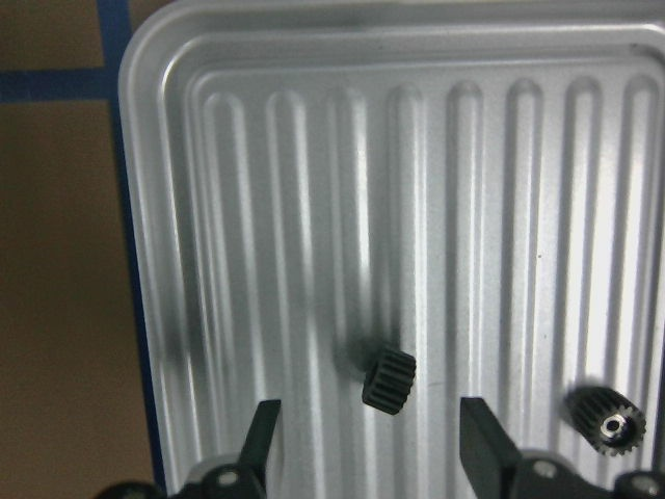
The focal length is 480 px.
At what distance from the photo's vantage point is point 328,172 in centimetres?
16.3

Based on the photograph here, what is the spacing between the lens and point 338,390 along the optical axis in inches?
7.02

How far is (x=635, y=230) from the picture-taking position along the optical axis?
0.562ft

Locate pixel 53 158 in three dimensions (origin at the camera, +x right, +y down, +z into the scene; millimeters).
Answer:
(-96, -30, 161)

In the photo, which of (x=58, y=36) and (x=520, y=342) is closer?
(x=58, y=36)

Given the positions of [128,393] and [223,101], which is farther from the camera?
[128,393]

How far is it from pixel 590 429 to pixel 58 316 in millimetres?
196

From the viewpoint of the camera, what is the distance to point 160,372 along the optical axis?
0.168m

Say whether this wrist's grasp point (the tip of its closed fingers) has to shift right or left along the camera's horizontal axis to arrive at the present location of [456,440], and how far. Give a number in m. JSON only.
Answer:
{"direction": "right", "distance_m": 0.034}

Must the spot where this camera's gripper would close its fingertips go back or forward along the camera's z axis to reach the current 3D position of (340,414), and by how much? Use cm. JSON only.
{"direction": "forward", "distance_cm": 2.0}

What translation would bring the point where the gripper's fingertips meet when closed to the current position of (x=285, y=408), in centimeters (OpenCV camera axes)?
(-3.1, 0.0, 1.9)

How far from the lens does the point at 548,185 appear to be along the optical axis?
167mm

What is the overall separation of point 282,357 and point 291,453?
3.9 cm

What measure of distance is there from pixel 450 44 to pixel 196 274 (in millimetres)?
116

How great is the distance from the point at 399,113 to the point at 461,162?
0.089 ft

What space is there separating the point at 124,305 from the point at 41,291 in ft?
0.096

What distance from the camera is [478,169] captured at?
6.50 inches

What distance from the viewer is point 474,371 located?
0.179 metres

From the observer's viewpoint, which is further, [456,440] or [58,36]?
[456,440]

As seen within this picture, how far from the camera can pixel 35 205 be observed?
0.164 metres

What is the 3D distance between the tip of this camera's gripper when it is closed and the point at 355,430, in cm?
2.4

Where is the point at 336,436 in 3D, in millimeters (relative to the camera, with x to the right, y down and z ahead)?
(-1, 72, 181)

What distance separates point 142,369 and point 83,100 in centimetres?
9.6

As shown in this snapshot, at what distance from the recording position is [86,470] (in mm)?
183

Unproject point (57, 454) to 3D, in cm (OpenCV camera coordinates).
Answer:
(-10.7, 7.9, 18.1)
